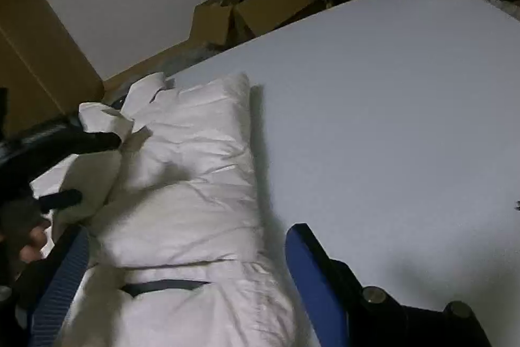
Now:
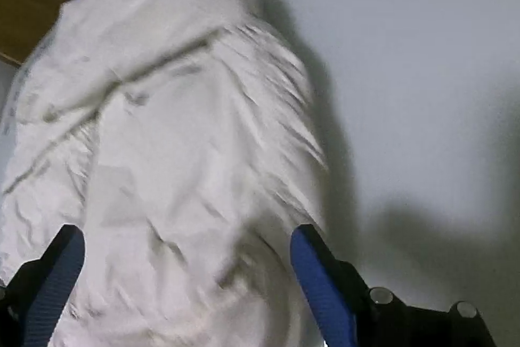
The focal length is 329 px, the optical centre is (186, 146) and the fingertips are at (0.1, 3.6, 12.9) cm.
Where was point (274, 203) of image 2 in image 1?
out of view
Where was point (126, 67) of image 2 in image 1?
[126, 259]
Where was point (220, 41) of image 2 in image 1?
[223, 269]
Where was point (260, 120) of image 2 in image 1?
out of view
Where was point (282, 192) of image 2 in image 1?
out of view
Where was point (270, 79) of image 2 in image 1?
[264, 322]
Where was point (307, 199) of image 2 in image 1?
out of view
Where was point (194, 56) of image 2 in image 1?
[193, 271]
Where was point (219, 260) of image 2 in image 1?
out of view
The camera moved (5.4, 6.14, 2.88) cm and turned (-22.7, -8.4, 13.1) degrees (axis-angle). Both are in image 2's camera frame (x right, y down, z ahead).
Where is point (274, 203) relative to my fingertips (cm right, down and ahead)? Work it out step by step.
Match in image 1: out of view, so can't triangulate
Estimated depth ≈ 16.8 cm
Right of the camera = (x - centre x) · depth / focal length = (274 - 186) · 16.8 / 329 = 4.5 cm
Down from the camera = (y - centre y) · depth / focal length = (203 - 146) · 16.8 / 329 = 2.9 cm
Offset = (right, down, depth) - fingertips = (4.5, 2.9, 16.8) - (0.1, 3.6, 12.9) = (4.4, -0.7, 3.9) cm
Between the fingers? no
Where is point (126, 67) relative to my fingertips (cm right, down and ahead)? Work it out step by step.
Match in image 1: (126, 259)
Lens distortion: too large to triangulate
Estimated depth ≈ 29.3 cm
Right of the camera ≈ -5.6 cm
Down from the camera ≈ -7.2 cm
Offset = (right, down, depth) - fingertips = (-5.6, -7.2, 29.3) - (0.1, 3.6, 12.9) = (-5.7, -10.8, 16.4) cm
Between the fingers? no
